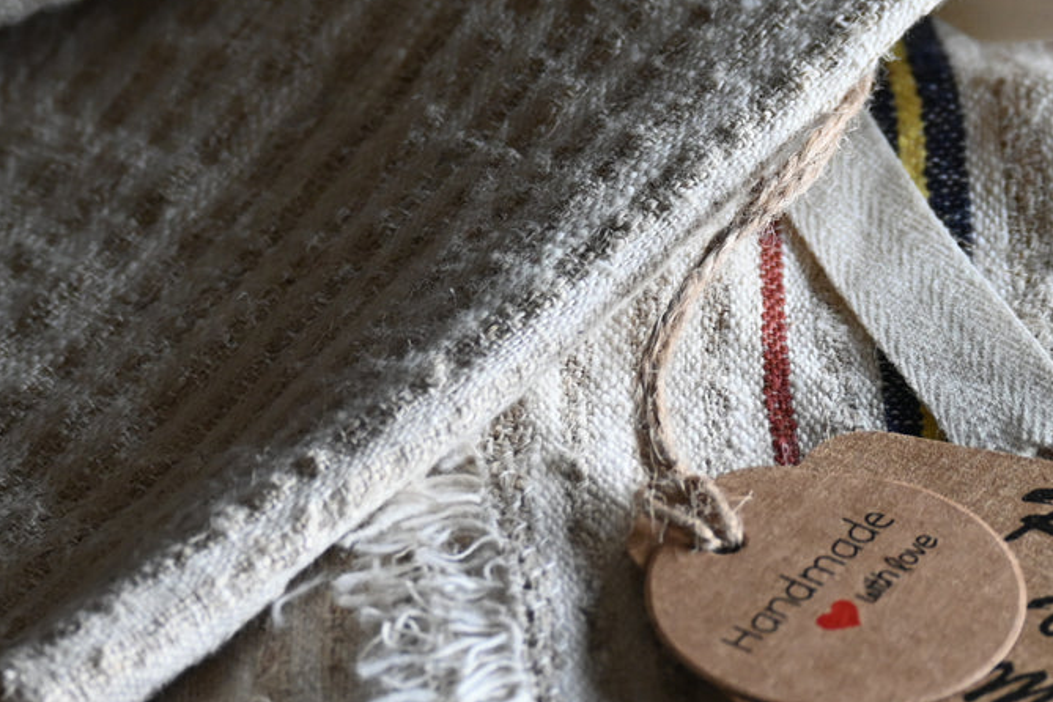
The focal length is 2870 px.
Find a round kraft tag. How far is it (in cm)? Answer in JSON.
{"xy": [842, 597], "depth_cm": 30.2}
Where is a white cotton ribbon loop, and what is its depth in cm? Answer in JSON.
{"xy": [940, 309], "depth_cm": 33.5}
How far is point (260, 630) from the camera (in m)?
0.31
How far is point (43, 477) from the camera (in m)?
0.33
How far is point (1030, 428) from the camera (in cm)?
32.4
